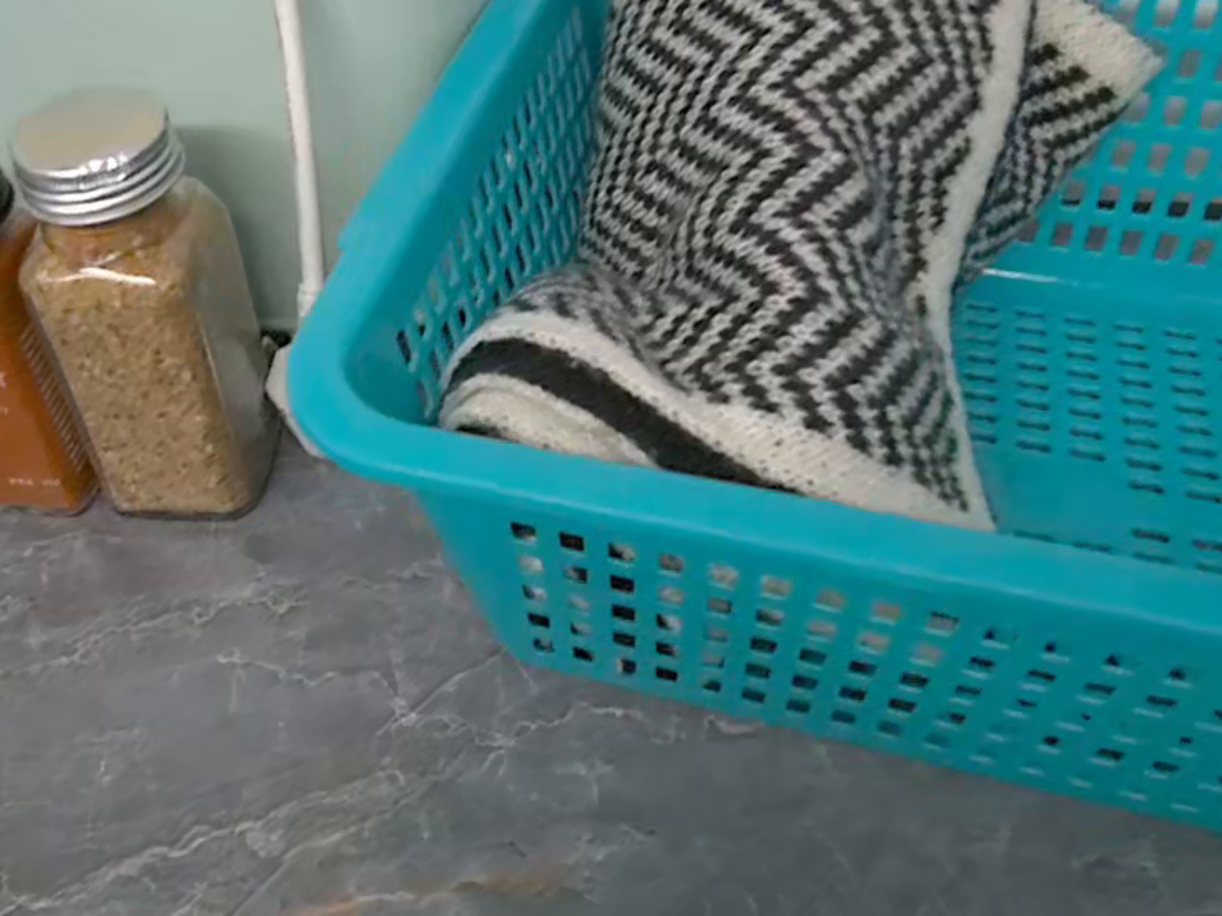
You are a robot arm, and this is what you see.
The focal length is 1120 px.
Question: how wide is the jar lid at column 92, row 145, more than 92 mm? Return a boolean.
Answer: false

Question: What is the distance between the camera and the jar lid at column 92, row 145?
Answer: I'd say 28.1 cm.

